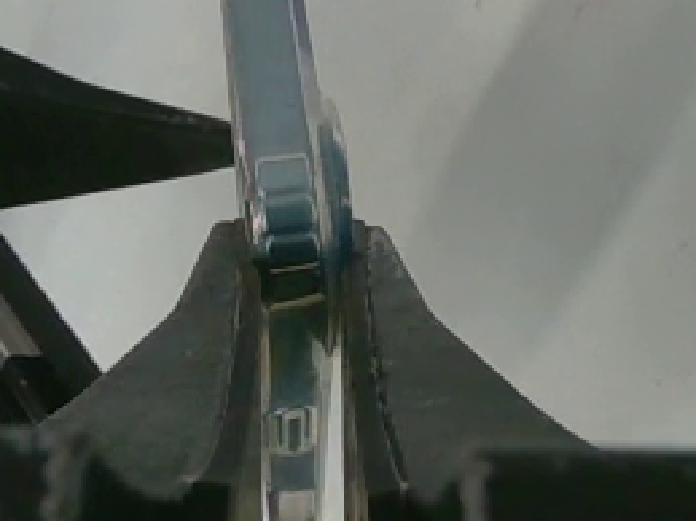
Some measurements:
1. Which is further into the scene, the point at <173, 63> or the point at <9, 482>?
the point at <173, 63>
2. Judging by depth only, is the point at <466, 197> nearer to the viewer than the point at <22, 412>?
yep
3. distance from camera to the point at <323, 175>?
around 0.128 m
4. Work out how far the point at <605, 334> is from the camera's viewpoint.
around 0.333 m
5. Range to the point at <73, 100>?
around 0.227 m
